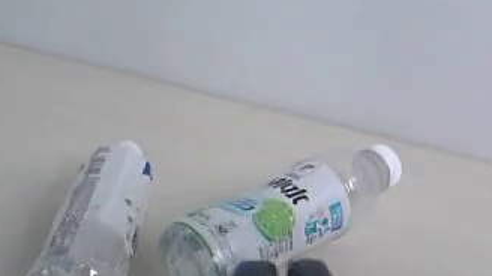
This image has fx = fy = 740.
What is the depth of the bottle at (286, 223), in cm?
56.5
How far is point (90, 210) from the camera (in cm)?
54.3
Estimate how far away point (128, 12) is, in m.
0.875
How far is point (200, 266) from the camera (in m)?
0.516
